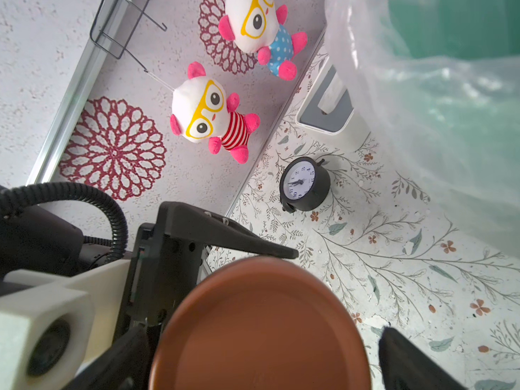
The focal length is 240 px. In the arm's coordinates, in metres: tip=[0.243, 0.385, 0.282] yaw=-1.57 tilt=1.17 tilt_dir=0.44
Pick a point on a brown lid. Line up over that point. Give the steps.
Brown lid: at (260, 356)
Going straight down, the gripper lands at: (265, 342)
Offset right in the image ≈ 0.006 m (measured in the arm's xy plane; from this camera angle, the point appears left of the landing spot)
Offset up in the image ≈ -0.005 m
Image right, in the arm's axes = (cos(yaw), sin(yaw)) = (cos(-1.57), sin(-1.57)) = (0.001, -1.000)
Image up, in the arm's axes = (-sin(yaw), cos(yaw)) = (1.000, 0.001)
Move = offset right * image right + offset up * image up = 0.006 * (0.001, -1.000) + (-0.005) * (1.000, 0.001) = (-0.005, -0.006) m
New position = tip + move = (0.243, 0.385) + (-0.005, -0.006) = (0.238, 0.379) m
Distance to move = sqrt((-0.005)^2 + (-0.006)^2) = 0.008 m
Lined up to begin with (within 0.02 m)? 0.008 < 0.02, so yes
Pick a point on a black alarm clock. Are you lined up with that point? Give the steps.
Black alarm clock: at (305, 178)
Going straight down, the gripper lands at: (265, 342)
Offset right in the image ≈ -0.114 m (measured in the arm's xy plane; from this camera angle, the point appears right of the landing spot)
Offset up in the image ≈ 0.245 m
Image right, in the arm's axes = (cos(yaw), sin(yaw)) = (cos(-1.57), sin(-1.57)) = (0.001, -1.000)
Image up, in the arm's axes = (-sin(yaw), cos(yaw)) = (1.000, 0.001)
Move = offset right * image right + offset up * image up = -0.114 * (0.001, -1.000) + 0.245 * (1.000, 0.001) = (0.245, 0.114) m
New position = tip + move = (0.243, 0.385) + (0.245, 0.114) = (0.488, 0.499) m
Distance to move = sqrt(0.245^2 + 0.114^2) = 0.270 m
Lined up (within 0.02 m)? 0.270 >= 0.02, so no
